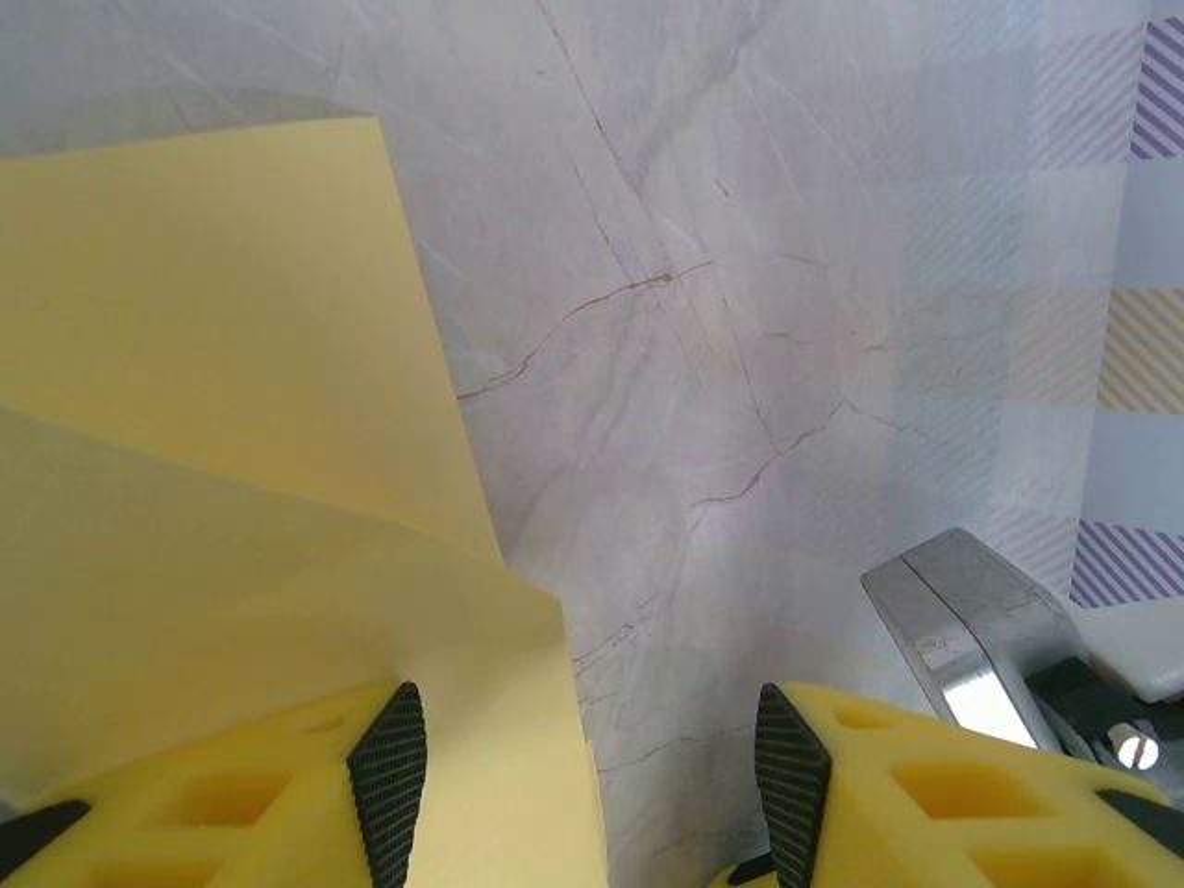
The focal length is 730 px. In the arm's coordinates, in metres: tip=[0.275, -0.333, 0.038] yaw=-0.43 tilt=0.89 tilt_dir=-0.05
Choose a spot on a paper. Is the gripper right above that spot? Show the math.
Paper: at (222, 370)
Spot straight below the gripper: (478, 671)
Error right in the picture ≈ -0.033 m
Error up in the picture ≈ 0.045 m
Picture right, in the arm's axes = (cos(yaw), sin(yaw)) = (cos(-0.43), sin(-0.43)) = (0.909, -0.417)
Picture up, in the arm's axes = (-sin(yaw), cos(yaw)) = (0.417, 0.909)
Move = error right × picture right + error up × picture up = -0.033 × (0.909, -0.417) + 0.045 × (0.417, 0.909) = (-0.011, 0.055) m
Target = tip + move = (0.275, -0.333) + (-0.011, 0.055) = (0.264, -0.278) m
Distance to move = √((-0.011)² + 0.055²) = 0.056 m
Lined up (within 0.02 m)? 0.056 ≥ 0.02, so no
